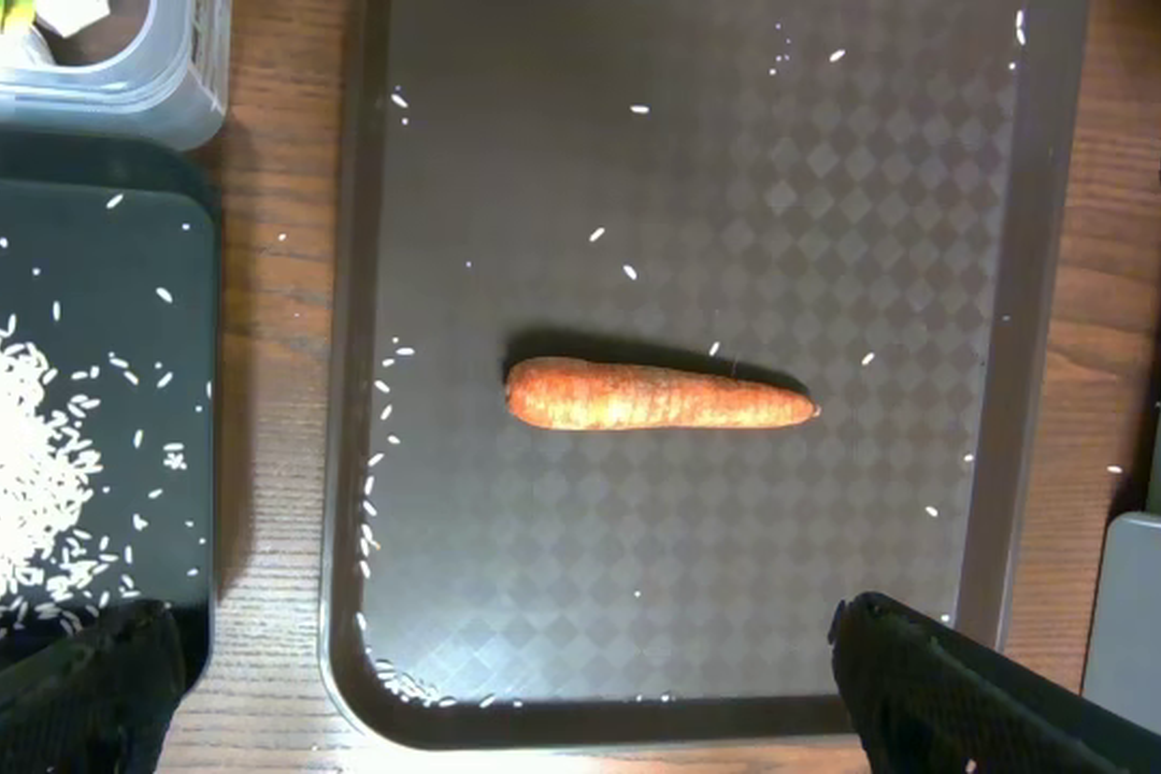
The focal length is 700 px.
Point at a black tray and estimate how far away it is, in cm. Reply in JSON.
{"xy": [93, 256], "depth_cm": 24.7}
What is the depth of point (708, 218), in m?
0.284
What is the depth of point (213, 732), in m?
0.271
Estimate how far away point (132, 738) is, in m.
0.084
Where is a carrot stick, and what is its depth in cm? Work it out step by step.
Position in the image: (570, 394)
Endpoints: (663, 368), (663, 426)
Size in pixels = 426 − 368 = 58 px
Physical size ≈ 2.3 cm
Depth = focal length × physical size ÷ size in pixels = 700 × 2.3 ÷ 58 = 27.8 cm
